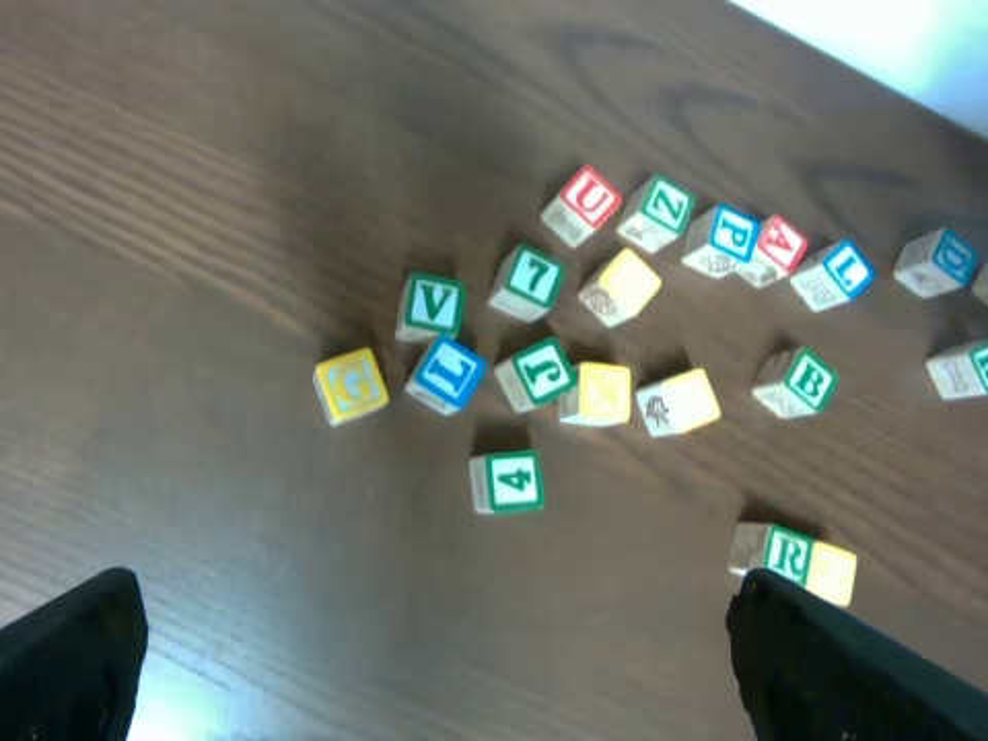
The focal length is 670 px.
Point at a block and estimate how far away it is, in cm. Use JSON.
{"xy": [348, 379], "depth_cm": 33.9}
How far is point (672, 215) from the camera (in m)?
0.40
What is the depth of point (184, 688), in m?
0.33
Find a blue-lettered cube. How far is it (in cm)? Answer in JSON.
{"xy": [449, 371], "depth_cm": 35.1}
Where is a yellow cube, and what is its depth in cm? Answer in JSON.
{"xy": [595, 404], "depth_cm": 36.6}
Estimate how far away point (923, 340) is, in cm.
46.1
